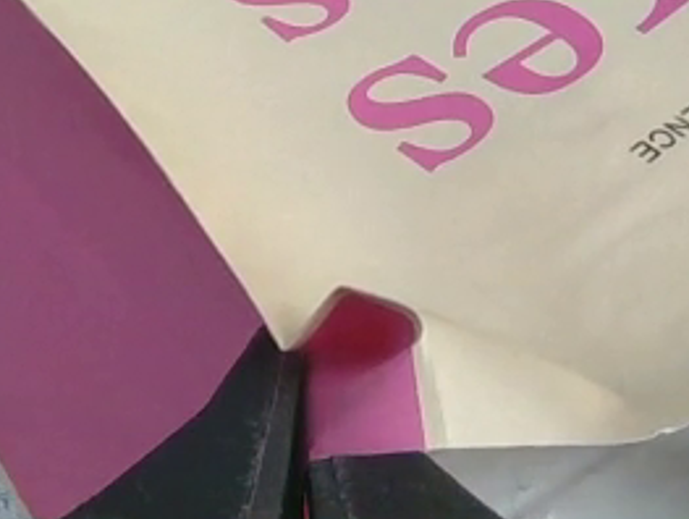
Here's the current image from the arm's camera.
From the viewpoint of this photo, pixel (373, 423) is 10.9cm away.
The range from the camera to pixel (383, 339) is 11.5cm.
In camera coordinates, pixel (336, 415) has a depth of 11.2cm.
